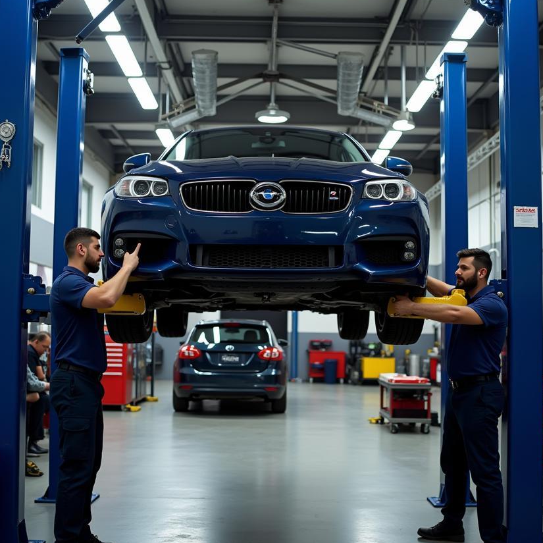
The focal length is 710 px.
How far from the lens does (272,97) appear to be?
1160 cm

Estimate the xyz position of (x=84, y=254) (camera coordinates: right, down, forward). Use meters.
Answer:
(-1.01, -0.09, 3.85)

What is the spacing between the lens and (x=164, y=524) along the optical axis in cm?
448

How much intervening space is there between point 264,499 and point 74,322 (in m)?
2.29

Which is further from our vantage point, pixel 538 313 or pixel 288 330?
pixel 288 330

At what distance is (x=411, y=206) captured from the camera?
3.47 metres

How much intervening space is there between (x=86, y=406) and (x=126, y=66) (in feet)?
20.3

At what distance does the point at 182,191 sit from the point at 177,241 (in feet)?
0.88

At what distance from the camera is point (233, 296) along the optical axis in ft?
12.9

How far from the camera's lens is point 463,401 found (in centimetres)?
382

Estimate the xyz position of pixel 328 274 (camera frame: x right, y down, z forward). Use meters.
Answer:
(0.27, 0.02, 3.39)

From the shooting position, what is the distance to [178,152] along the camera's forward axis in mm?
4667

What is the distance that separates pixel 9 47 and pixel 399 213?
243cm

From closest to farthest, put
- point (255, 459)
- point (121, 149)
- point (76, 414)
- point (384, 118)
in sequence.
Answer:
point (76, 414)
point (255, 459)
point (384, 118)
point (121, 149)

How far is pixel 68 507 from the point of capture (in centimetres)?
352

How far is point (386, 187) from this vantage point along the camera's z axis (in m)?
3.52

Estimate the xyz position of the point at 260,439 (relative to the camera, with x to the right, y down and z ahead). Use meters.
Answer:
(-0.13, 1.90, 8.05)

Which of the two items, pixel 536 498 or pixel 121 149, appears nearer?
pixel 536 498

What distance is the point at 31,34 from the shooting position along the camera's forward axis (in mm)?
4113

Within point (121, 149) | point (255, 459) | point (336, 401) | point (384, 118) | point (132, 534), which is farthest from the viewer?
point (121, 149)

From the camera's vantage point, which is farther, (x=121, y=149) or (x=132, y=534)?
(x=121, y=149)

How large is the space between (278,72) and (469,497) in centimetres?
776

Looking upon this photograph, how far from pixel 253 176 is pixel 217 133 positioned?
1396mm
